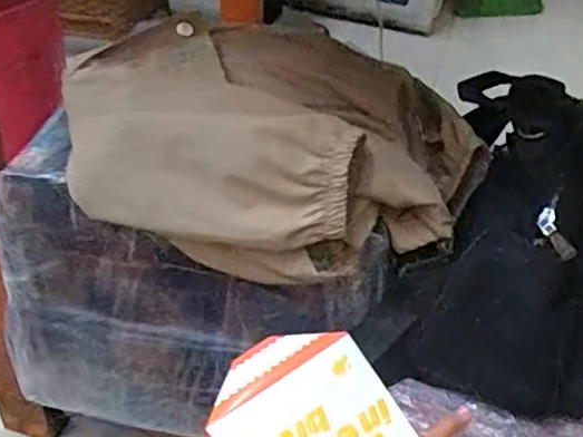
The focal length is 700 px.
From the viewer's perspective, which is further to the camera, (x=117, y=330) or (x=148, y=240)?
(x=117, y=330)

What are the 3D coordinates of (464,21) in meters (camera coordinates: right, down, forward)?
(0.530, -0.604, 2.142)

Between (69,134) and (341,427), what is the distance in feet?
1.200

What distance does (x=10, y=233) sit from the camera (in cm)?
66.7

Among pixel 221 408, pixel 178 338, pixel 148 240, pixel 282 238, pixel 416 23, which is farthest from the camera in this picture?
pixel 416 23

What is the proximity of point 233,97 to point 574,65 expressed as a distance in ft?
5.680

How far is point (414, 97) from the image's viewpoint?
0.689 m

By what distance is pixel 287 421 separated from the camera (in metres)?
0.423

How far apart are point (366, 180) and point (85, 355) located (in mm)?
368

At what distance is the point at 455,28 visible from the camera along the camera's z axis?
2.158 m

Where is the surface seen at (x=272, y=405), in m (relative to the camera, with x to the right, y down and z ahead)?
(-0.011, 0.112, 0.424)

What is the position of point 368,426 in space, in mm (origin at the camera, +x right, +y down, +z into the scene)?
(48, 129, 434)

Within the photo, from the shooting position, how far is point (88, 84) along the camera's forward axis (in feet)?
2.076

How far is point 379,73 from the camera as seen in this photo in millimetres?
689

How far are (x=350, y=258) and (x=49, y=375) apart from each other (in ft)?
1.280

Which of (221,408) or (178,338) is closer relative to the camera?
(221,408)

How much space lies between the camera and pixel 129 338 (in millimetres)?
733

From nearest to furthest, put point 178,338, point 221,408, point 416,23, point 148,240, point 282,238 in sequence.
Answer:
1. point 221,408
2. point 282,238
3. point 148,240
4. point 178,338
5. point 416,23

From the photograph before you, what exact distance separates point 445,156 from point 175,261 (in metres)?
0.273

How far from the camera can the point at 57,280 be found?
27.49 inches

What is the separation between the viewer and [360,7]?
78.66 inches

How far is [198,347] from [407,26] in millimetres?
1600

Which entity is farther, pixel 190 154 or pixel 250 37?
pixel 250 37
